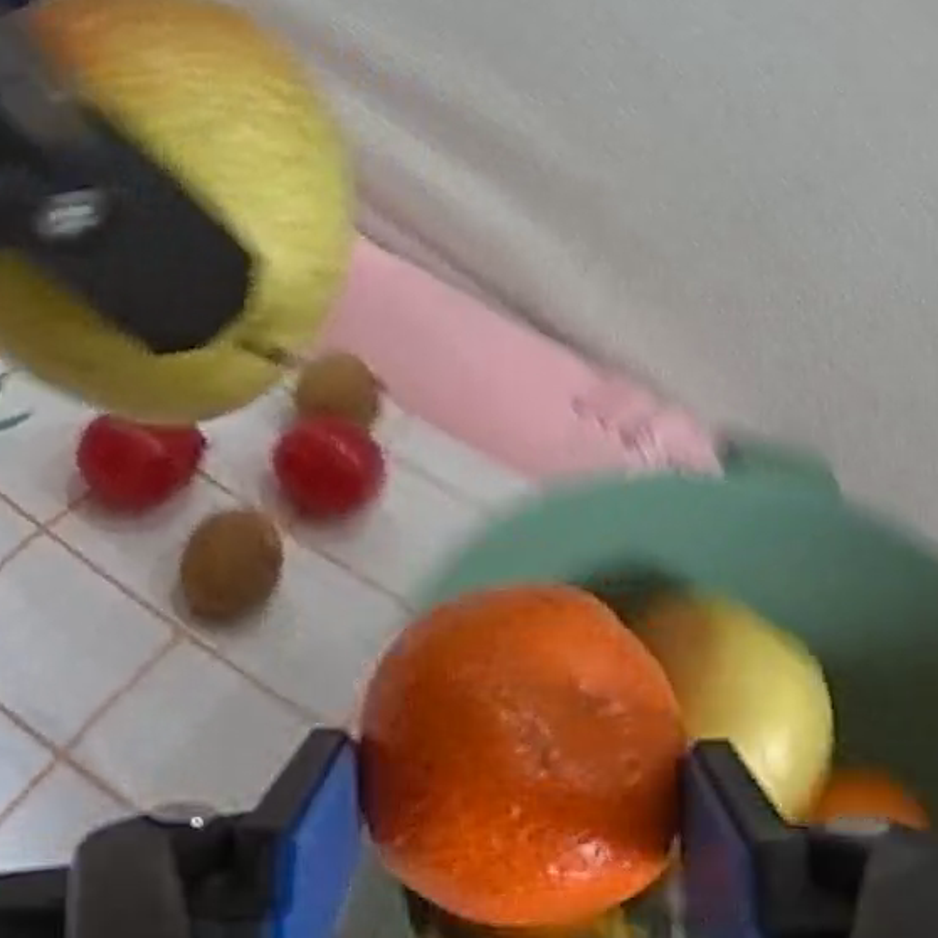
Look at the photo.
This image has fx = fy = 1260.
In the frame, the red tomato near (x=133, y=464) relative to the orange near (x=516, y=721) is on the left.
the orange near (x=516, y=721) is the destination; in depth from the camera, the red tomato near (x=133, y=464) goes closer
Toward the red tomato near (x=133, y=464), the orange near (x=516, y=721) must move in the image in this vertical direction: up.
